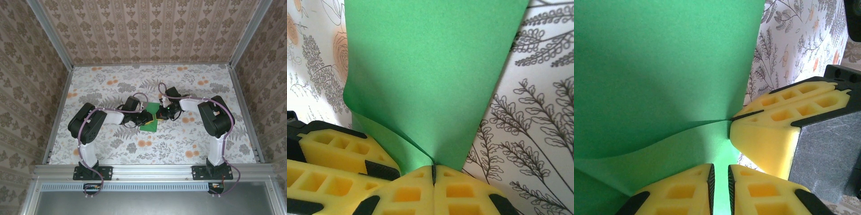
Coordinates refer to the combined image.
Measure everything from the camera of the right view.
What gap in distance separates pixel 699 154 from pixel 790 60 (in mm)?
127

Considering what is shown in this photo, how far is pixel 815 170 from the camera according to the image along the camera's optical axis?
8.6 centimetres

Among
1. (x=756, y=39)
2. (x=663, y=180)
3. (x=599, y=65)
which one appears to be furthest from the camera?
(x=756, y=39)

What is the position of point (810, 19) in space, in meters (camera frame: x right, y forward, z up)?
(0.095, 0.180, 0.092)

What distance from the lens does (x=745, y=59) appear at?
0.104 metres

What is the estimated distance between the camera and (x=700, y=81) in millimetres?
79

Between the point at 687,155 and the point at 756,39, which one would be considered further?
the point at 756,39

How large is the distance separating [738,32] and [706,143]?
62 millimetres

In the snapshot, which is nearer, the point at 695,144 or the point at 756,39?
the point at 695,144

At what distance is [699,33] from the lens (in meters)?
0.072

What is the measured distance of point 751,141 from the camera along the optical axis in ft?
0.313

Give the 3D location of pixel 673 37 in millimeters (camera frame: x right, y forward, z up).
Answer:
(-17, 63, 26)

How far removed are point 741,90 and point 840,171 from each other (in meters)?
0.067

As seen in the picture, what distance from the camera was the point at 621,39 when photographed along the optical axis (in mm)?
50

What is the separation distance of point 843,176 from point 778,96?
0.181 ft

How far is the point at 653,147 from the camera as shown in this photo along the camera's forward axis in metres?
0.069

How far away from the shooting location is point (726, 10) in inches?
3.18
